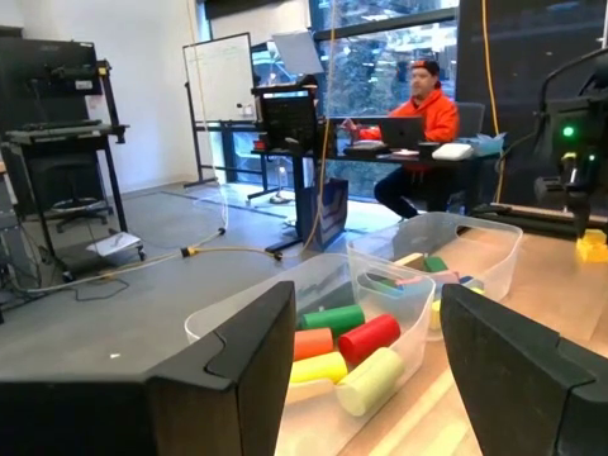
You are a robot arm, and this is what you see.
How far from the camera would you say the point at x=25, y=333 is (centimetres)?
Its depth is about 217.4 cm.

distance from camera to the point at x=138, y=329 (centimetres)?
212.9 cm or so.

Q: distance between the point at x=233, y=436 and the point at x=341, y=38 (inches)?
Roughly 155.6 in.

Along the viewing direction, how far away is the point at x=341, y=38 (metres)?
3.613 m from the camera.

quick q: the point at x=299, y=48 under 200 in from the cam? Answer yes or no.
Yes

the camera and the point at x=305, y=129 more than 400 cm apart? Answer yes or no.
No

